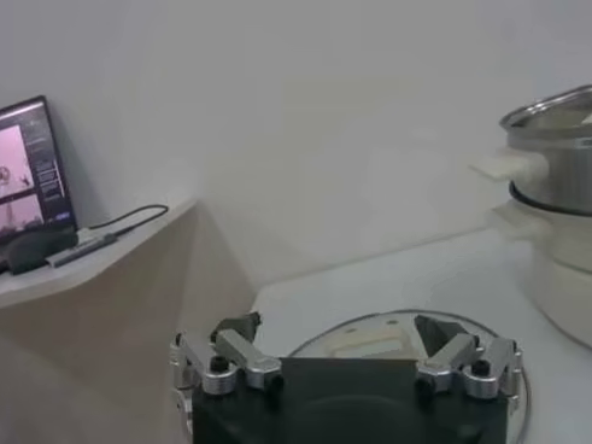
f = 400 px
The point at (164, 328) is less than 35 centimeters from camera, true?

No

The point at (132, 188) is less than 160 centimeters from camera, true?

Yes

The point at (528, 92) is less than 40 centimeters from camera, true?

No

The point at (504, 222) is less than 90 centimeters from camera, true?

Yes

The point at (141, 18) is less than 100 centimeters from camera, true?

Yes

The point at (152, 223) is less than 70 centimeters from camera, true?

Yes

